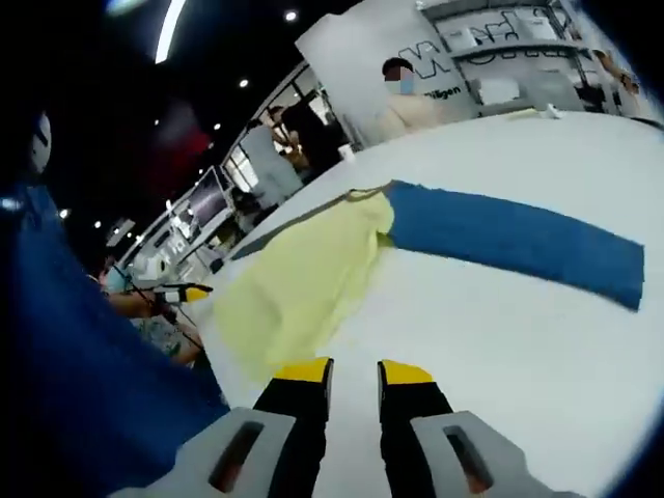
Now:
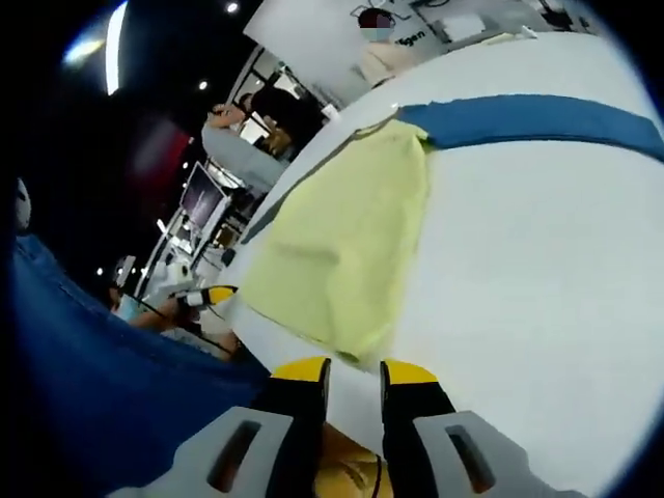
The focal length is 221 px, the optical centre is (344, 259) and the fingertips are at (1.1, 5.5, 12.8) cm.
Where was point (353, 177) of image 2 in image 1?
[323, 244]
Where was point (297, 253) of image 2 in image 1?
[261, 296]
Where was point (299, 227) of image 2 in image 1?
[271, 270]
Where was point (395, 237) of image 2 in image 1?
[319, 322]
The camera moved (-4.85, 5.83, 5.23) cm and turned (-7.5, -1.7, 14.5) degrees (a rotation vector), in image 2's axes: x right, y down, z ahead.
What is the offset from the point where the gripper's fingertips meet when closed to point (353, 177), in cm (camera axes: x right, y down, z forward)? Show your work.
In image 1: (323, 244)
Lens distortion: too large to triangulate
Depth by eye ≈ 31.5 cm
Right of the camera ≈ 1.3 cm
Down from the camera ≈ -12.3 cm
From the fingertips = (right, down, depth) - fingertips = (1.3, -12.3, 31.5) - (1.1, 5.5, 12.8) = (0.2, -17.8, 18.7) cm
Would closing now pinch that exact spot? no
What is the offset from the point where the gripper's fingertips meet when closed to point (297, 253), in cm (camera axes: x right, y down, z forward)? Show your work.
In image 1: (261, 296)
Lens distortion: too large to triangulate
Depth by eye ≈ 30.4 cm
Right of the camera = (x - centre x) * depth / focal length = (297 - 344) * 30.4 / 221 = -6.5 cm
Down from the camera = (y - centre y) * depth / focal length = (253 - 259) * 30.4 / 221 = -0.8 cm
From the fingertips = (right, down, depth) - fingertips = (-6.5, -0.8, 30.4) - (1.1, 5.5, 12.8) = (-7.6, -6.3, 17.6) cm
Would closing now pinch that exact spot? no
